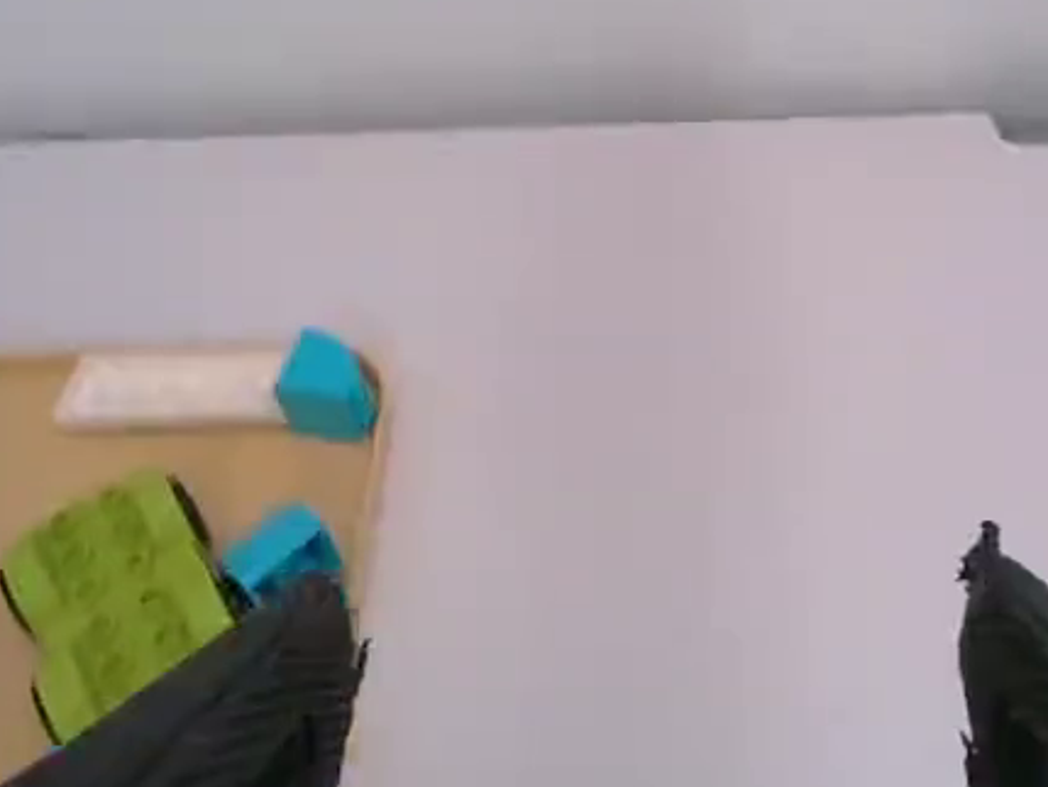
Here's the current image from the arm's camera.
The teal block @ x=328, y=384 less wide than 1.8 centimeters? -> No.
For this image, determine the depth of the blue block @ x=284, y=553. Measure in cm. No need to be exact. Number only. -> 32
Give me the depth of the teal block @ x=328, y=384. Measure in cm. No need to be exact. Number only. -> 37
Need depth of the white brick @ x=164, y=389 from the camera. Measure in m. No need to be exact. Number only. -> 0.39
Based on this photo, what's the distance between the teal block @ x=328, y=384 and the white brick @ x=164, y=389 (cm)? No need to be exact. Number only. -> 8
